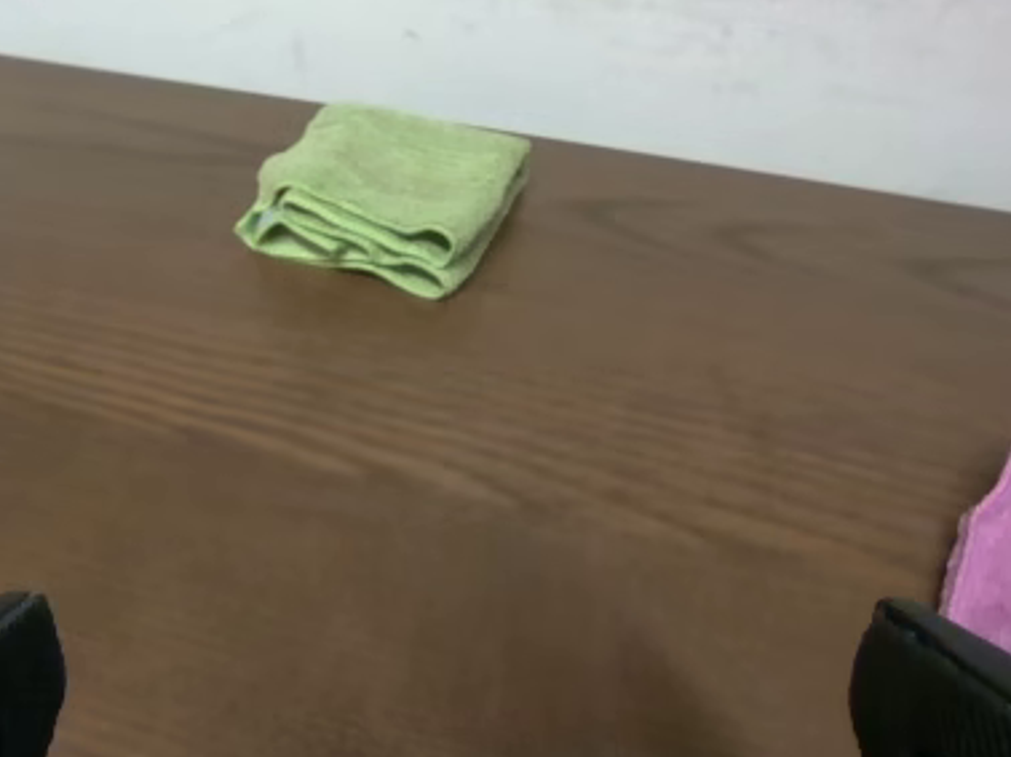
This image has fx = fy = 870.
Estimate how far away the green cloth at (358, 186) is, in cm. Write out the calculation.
Actual size ≈ 13.0 cm
Opposite edges: (265, 161), (497, 224)
Apparent size = sqrt((497 - 265)^2 + (224 - 161)^2) = 240 px
Depth = focal length * actual size / apparent size = 870 * 13.0 / 240 = 47.1 cm
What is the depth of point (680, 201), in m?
0.550
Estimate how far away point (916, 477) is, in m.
0.358
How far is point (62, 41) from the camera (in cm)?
69.0
